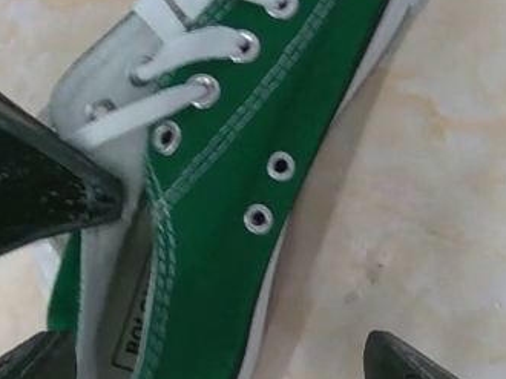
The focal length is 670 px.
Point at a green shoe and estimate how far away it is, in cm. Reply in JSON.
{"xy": [201, 95], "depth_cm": 18.7}
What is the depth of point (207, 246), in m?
0.192
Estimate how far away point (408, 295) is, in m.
0.230
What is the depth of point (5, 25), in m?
0.293
